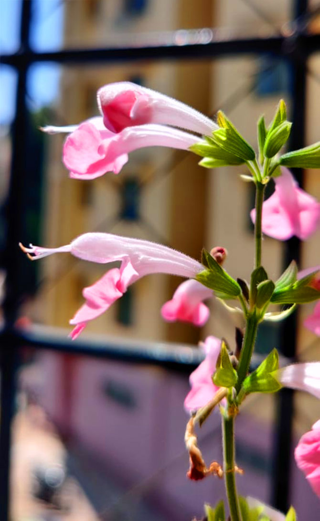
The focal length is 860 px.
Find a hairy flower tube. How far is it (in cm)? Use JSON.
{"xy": [120, 276], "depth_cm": 14.5}
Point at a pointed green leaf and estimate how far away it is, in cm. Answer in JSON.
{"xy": [224, 369], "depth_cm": 13.8}
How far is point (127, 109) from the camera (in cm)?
14.6
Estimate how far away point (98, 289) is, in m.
0.144
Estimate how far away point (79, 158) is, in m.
0.149
